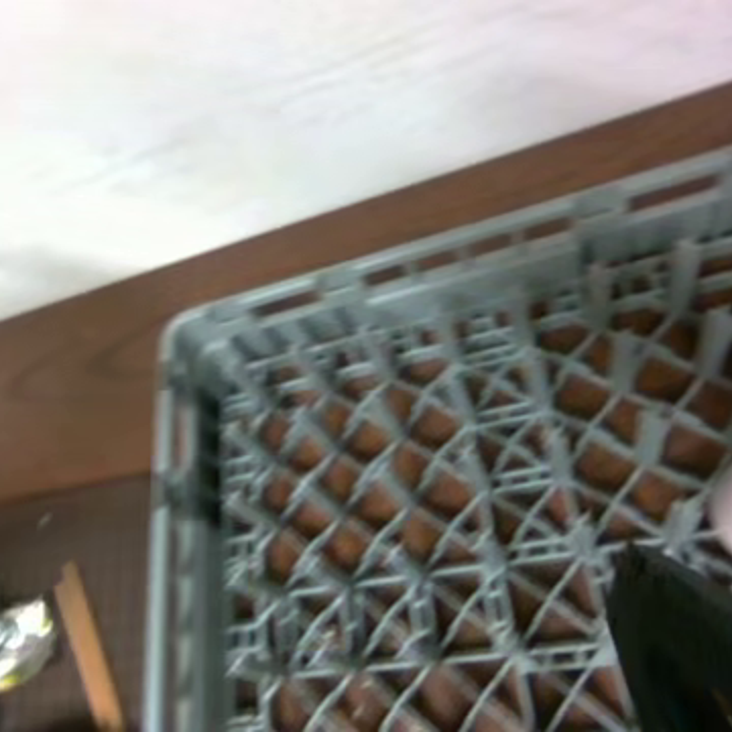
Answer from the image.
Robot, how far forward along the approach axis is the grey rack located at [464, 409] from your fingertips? 36.4cm.
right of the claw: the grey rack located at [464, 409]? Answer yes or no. Yes.
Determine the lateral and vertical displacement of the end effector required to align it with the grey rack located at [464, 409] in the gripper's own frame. Right: 14.0cm; down: 16.6cm.
